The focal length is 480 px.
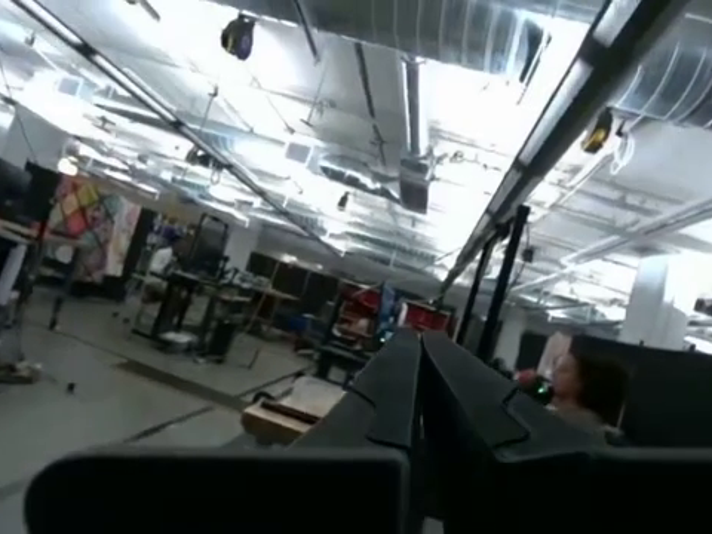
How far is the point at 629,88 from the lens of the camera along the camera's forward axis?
2.207 metres

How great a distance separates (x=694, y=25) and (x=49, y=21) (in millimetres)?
4387

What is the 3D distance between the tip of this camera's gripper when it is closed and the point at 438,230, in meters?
5.397

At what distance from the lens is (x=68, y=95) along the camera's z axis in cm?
515.1

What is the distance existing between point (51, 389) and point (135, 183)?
275.5 centimetres

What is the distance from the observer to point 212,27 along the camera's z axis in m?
3.543

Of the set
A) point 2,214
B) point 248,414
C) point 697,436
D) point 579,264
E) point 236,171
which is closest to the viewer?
point 248,414

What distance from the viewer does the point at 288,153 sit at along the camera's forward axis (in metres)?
5.257

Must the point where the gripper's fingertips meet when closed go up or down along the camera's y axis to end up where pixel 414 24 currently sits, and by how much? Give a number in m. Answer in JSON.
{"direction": "up", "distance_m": 1.201}

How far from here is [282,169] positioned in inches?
214.39

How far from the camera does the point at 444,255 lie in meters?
5.431

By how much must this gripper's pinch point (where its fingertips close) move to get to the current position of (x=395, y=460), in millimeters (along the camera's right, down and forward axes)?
(-13, -6, -74)

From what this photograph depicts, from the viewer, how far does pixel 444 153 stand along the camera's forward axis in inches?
165.59

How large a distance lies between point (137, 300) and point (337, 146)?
3246 mm

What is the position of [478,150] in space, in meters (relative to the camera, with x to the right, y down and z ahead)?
(1.039, -0.986, 4.024)

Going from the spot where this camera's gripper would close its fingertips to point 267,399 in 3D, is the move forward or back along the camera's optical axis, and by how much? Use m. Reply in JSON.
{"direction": "forward", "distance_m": 1.842}

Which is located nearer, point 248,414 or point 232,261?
point 248,414

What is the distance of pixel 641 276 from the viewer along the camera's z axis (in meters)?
4.693

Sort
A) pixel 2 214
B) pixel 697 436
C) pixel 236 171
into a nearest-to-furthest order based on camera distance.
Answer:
pixel 697 436 < pixel 2 214 < pixel 236 171

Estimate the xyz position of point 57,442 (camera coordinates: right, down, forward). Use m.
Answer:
(-1.792, 1.056, 2.940)

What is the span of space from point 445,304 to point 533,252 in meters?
1.122

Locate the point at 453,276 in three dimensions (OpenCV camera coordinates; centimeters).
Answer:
(110.0, 10.8, 537.7)

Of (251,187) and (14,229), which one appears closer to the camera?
(14,229)

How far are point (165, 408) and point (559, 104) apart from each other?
3645 millimetres

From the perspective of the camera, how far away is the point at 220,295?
5.707 m

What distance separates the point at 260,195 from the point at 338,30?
3.306 m

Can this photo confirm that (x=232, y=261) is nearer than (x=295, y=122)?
No
